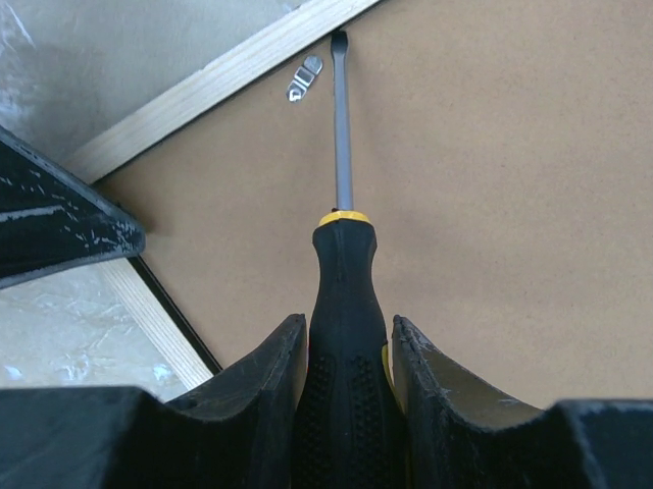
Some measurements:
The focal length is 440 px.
> So how far away from us is the point at (x=476, y=188) in this picture, in centimetres?
roughly 20.5 centimeters
> I'd like to know the distance between the point at (x=239, y=297) and the point at (x=476, y=188). Give it in centimetres.
roughly 12.6 centimeters
> Tell me if the point at (x=130, y=91) is nearer to the camera than 52 centimeters.
yes
> Has the point at (x=239, y=297) got more than 30 centimeters of space between it and the camera?
no
> Length of the straight line joining the point at (x=101, y=172) and the point at (x=510, y=185), in centimetres?
roughly 18.5 centimeters
